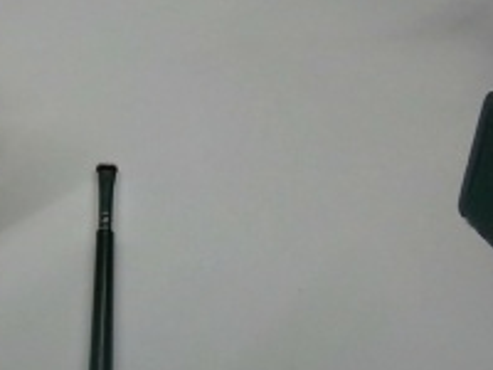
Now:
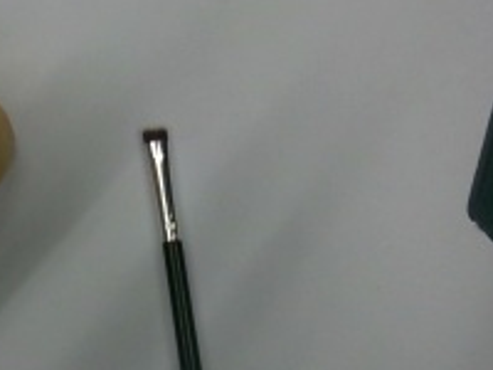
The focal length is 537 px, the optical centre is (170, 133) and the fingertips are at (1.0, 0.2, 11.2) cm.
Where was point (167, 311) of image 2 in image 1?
[89, 292]
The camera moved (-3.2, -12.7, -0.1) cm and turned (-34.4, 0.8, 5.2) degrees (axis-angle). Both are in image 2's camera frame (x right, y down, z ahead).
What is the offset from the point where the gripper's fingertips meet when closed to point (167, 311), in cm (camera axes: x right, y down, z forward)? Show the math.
Match in image 1: (89, 292)
Lens distortion: small
Without the rotation = (89, 292) rotated by (34.4, -0.8, -5.2) degrees = (81, -33)
Parallax in y = -33 - 311 = -344 px
Pixels from centre = -33 - 133 = -166 px
Depth = (focal length · move down - pixels from centre · move ahead) / parallax = (537 · (-12.7) - (-166) · (-0.1)) / (-344) = (-6819.9 - 16.6) / (-344) = -6836.5 / (-344) = 19.9 cm
Right of the camera = (x - centre x) · depth / focal length = (167 - 170) · 19.9 / 537 = -0.1 cm
Down from the camera = (y - centre y) · depth / focal length = (311 - 133) · 19.9 / 537 = 6.6 cm
From the fingertips = (right, down, depth) - fingertips = (-0.1, 6.6, 19.9) - (1.0, 0.2, 11.2) = (-1.1, 6.4, 8.7) cm
Between the fingers? no
